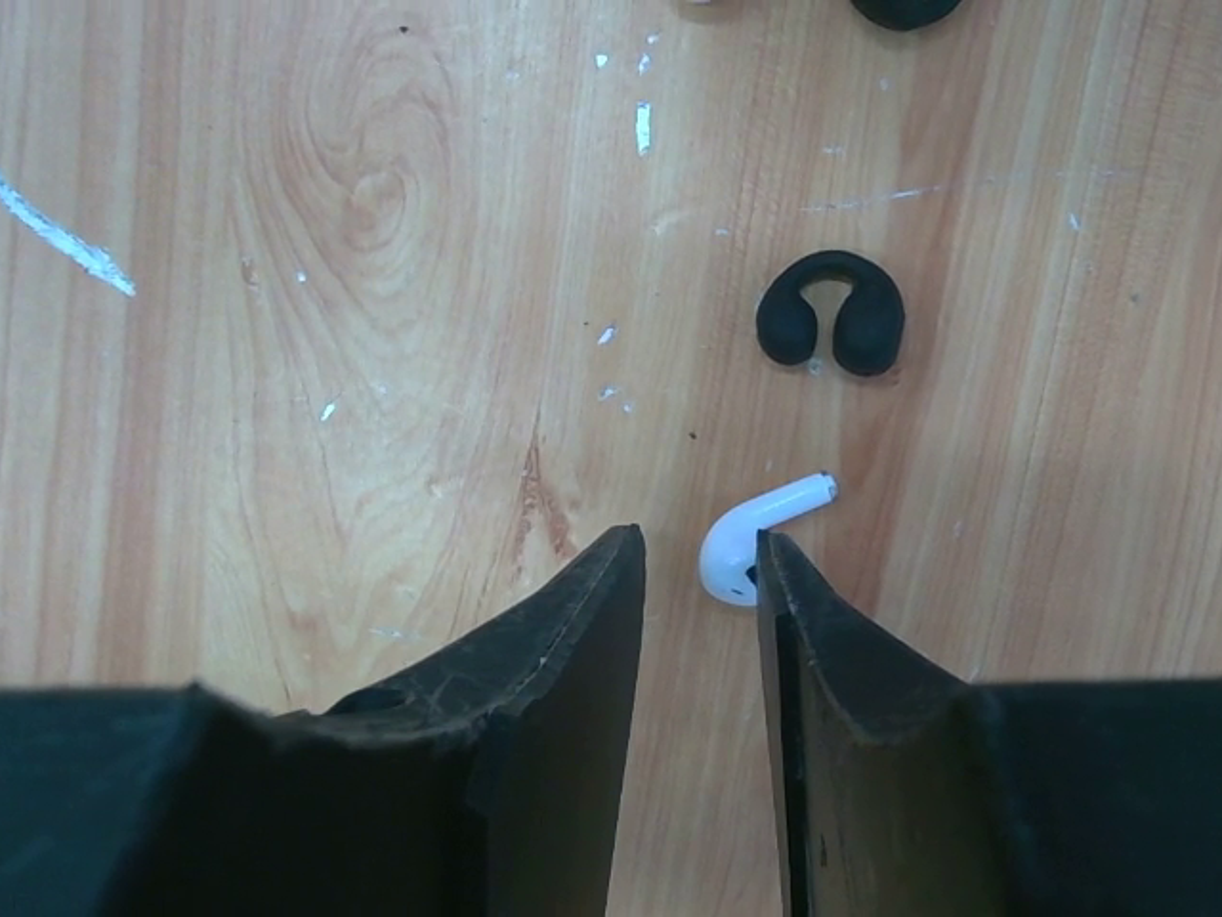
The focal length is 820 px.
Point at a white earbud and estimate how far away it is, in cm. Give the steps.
Pixel: (806, 495)
Edge pixels: (711, 595), (796, 482)
Apparent span = sqrt((796 - 711)**2 + (595 - 482)**2) = 141 px
Real span ~ 2.9 cm
Depth = focal length * real span / apparent span = 820 * 2.9 / 141 = 16.9 cm
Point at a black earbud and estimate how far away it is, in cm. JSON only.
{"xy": [869, 325], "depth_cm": 14.6}
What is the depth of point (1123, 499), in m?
0.169
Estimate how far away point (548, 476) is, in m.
0.160
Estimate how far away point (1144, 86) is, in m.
0.153
